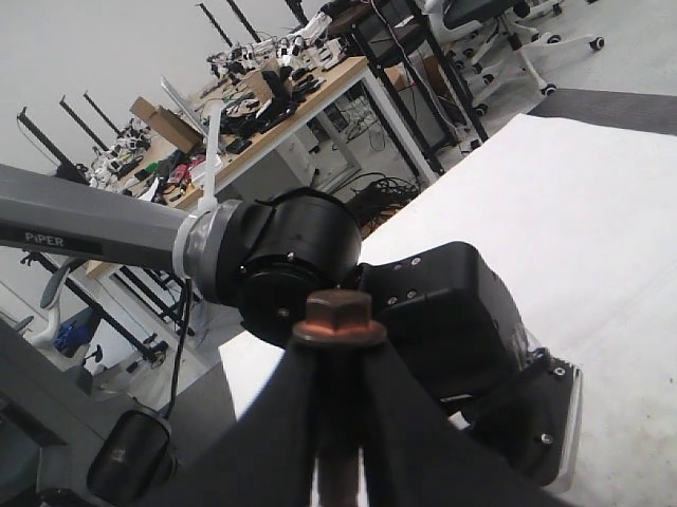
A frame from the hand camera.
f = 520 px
Looking through the camera, the spot at pixel column 459, row 72 is about 308 cm away.
Measured from the camera, the farther of the spot at pixel column 249, row 299 and the spot at pixel column 183, row 435 is the spot at pixel column 183, row 435.
The spot at pixel column 267, row 331 appears at a camera distance of 29 cm.
The 3D distance between the spot at pixel column 267, row 331 and the spot at pixel column 235, row 207 comes to 7 cm.
